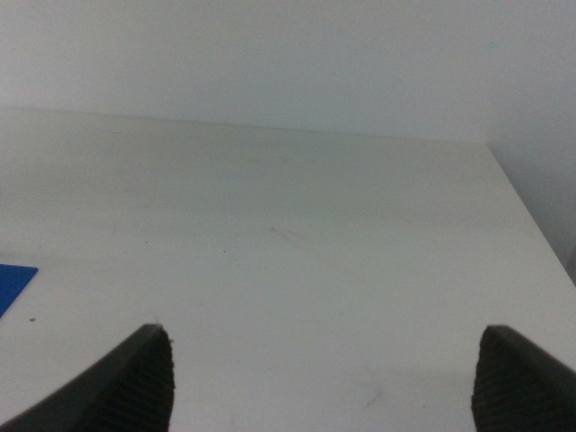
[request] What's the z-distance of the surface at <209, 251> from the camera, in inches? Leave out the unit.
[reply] 16.9
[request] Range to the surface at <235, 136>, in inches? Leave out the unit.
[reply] 24.5
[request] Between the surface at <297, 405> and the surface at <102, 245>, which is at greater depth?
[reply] surface at <102, 245>
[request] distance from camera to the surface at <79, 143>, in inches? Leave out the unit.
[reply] 23.0
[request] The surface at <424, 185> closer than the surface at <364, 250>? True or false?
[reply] false
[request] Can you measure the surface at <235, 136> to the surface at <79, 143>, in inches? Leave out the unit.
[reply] 6.6
